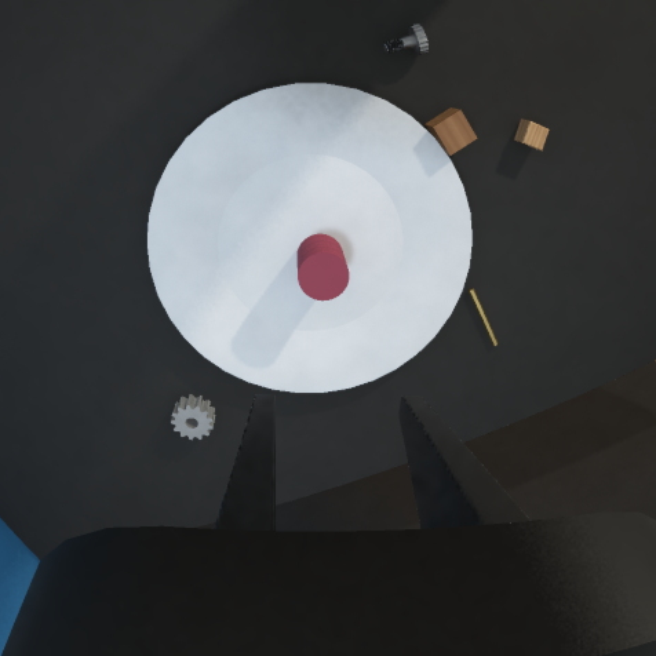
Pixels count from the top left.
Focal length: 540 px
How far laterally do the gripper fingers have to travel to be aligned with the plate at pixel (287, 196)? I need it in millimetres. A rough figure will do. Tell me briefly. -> Close to 10 mm left.
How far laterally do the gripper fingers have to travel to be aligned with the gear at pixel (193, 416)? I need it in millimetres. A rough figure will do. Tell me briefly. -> Close to 94 mm left.
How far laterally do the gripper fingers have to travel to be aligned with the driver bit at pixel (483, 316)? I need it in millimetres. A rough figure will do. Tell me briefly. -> Close to 168 mm right.
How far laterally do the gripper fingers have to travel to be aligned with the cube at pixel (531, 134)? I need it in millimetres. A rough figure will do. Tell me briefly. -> Close to 182 mm right.
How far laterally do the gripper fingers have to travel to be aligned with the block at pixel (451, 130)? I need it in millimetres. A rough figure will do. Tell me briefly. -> Close to 112 mm right.
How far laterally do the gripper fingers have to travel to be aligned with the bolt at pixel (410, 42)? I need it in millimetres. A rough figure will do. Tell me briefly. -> Close to 79 mm right.
